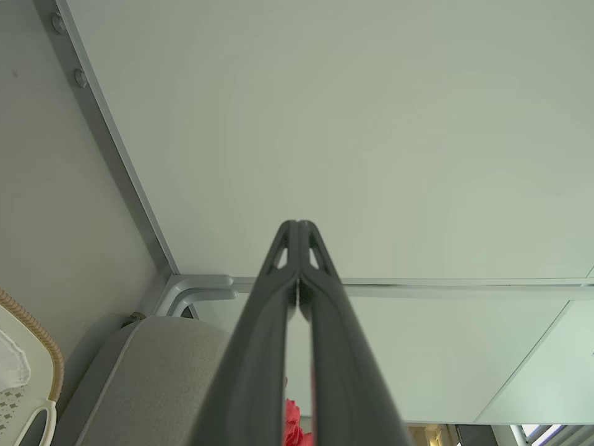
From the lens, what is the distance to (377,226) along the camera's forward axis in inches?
26.30

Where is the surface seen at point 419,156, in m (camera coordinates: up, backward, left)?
(0.124, -0.566, -0.230)

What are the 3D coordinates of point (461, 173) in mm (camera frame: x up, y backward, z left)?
(94, -579, -316)

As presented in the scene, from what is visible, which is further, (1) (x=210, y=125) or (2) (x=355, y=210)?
(2) (x=355, y=210)

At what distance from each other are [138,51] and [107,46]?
5.1 centimetres

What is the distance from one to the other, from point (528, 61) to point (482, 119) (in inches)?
3.95

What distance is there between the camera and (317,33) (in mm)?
462

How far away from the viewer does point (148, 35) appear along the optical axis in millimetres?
469

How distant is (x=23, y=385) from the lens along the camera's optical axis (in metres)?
0.334

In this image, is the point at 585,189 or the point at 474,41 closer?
the point at 474,41

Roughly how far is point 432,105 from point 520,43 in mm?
145

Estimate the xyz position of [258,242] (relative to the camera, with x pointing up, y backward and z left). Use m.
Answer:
(-0.047, -0.718, 0.090)

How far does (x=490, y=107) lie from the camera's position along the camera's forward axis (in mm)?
507

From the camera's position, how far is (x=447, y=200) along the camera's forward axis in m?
0.614

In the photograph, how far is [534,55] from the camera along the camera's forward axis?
1.494 ft

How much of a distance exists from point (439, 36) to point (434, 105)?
0.103 meters

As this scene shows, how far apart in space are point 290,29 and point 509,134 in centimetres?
41.3

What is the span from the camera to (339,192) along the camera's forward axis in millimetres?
623

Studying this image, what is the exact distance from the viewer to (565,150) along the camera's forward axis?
53.4cm

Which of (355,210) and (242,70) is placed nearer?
(242,70)

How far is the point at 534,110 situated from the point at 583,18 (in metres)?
0.136
